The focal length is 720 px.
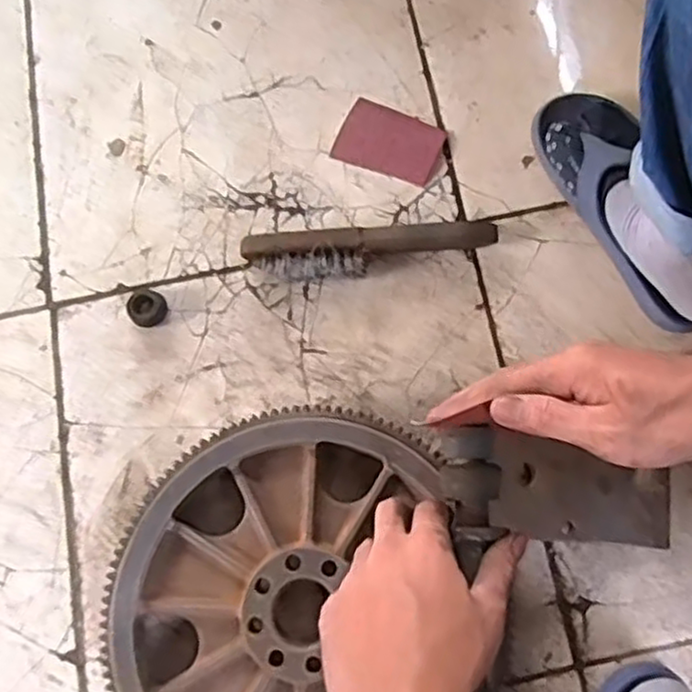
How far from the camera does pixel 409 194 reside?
2.292 feet

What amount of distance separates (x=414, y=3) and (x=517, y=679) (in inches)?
25.78

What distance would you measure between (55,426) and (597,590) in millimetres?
499

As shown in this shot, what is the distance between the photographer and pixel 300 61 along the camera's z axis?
74.0 centimetres

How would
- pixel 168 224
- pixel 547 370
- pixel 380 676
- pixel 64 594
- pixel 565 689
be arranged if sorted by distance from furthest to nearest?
pixel 168 224 > pixel 64 594 > pixel 565 689 > pixel 547 370 > pixel 380 676

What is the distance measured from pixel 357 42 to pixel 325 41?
0.03 m

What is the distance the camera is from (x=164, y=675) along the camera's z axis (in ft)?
2.02

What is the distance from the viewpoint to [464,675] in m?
0.32

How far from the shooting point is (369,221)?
2.285 feet

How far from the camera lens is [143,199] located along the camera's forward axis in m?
0.72

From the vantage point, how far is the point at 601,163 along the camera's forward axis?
62.5 centimetres

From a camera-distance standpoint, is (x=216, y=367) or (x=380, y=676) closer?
(x=380, y=676)

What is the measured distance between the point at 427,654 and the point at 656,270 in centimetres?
40.8

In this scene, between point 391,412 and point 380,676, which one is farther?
point 391,412

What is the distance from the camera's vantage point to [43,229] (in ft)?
2.38

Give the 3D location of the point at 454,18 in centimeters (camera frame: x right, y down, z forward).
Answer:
(11.4, -34.3, 73.4)

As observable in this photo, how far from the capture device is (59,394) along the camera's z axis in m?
0.69

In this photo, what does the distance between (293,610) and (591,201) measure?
445 mm

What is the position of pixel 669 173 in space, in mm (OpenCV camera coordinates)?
(222, -118, 474)

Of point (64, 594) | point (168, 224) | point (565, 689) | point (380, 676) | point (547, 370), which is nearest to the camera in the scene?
point (380, 676)

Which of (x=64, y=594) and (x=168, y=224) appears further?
(x=168, y=224)

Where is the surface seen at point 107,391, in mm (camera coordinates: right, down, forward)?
(-217, 41, 687)

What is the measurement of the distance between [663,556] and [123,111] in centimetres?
66.5
